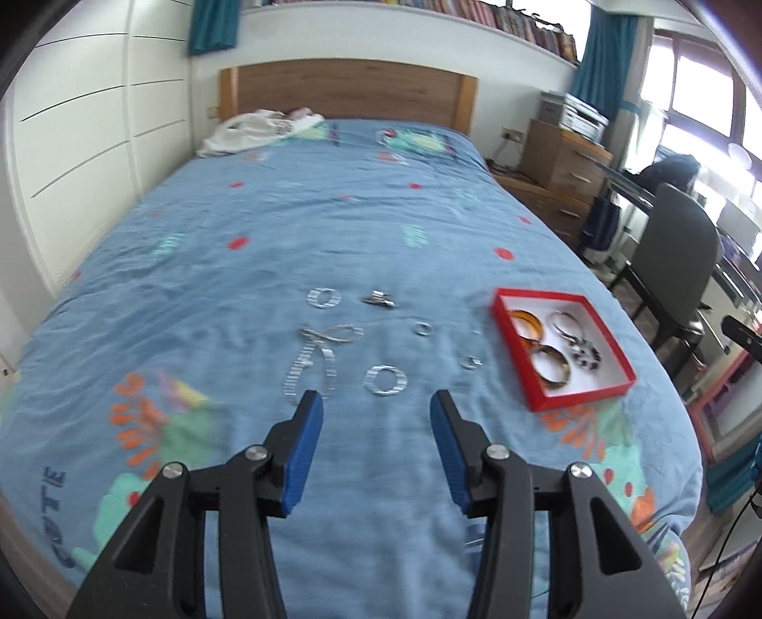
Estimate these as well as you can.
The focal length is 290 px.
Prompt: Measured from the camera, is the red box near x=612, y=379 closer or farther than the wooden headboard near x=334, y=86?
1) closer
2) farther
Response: 1

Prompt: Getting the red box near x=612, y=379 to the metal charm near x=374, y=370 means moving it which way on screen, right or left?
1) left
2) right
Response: 1

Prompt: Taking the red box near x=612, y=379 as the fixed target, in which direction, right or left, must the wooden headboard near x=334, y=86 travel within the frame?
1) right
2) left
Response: 1

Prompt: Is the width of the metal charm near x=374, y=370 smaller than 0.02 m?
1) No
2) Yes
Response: 1

